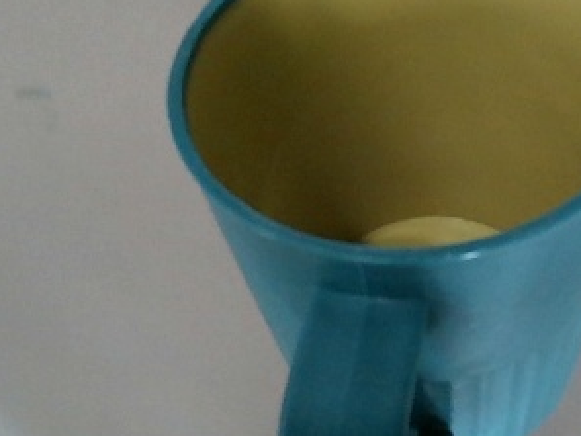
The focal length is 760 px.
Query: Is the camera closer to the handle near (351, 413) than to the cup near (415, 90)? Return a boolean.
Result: true
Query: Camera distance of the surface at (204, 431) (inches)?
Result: about 21.4 in
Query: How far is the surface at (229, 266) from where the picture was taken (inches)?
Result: about 19.2 in
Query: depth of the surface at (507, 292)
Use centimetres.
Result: about 11.6 cm
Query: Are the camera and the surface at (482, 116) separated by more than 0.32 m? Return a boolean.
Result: false
